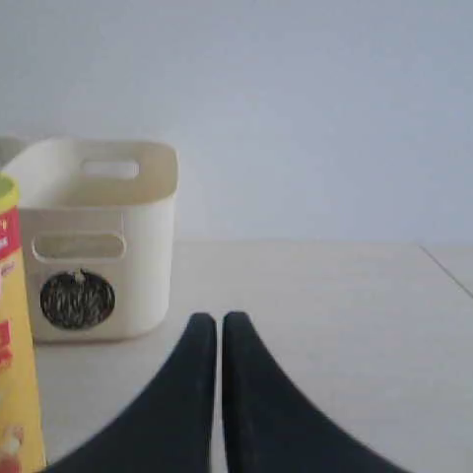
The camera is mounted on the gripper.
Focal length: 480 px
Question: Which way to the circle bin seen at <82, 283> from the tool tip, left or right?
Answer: left

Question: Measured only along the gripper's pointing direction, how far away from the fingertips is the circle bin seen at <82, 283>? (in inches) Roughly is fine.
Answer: approximately 12 inches

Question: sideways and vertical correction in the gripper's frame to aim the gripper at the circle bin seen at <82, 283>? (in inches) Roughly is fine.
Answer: 5 inches to the left, then 6 inches down

